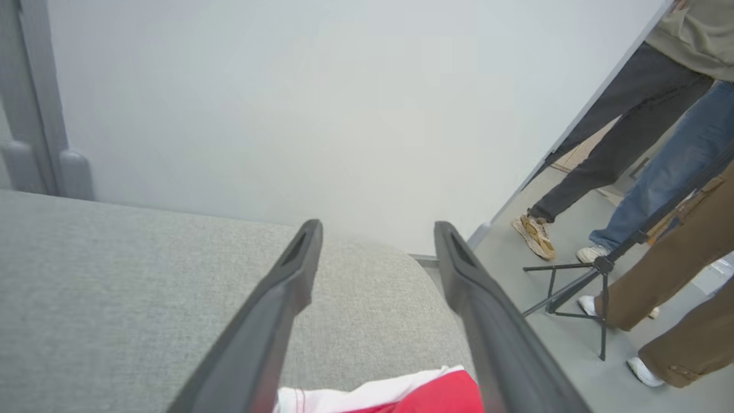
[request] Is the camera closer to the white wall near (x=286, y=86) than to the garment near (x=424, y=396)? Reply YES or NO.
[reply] NO
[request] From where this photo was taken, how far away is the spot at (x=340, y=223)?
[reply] 68.0 cm
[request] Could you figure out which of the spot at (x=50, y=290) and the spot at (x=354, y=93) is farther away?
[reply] the spot at (x=354, y=93)
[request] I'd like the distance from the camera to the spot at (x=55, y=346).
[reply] 15.1 cm
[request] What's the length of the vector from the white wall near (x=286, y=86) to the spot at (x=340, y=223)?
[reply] 33.2 cm
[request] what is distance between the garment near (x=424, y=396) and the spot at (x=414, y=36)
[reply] 50.1 cm
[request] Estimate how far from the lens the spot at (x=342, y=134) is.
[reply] 54.1 cm
